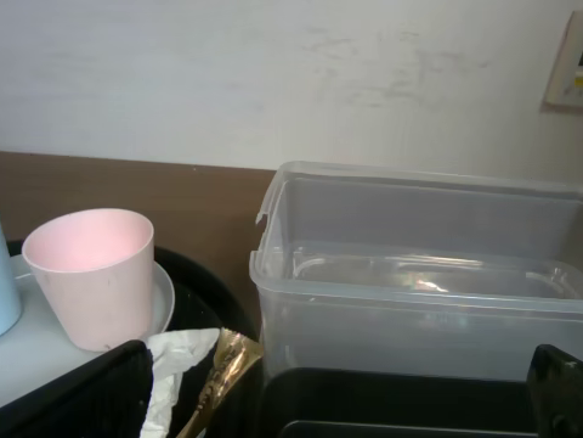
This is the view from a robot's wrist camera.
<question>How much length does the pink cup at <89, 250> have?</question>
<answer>It comes to about 99 millimeters.</answer>
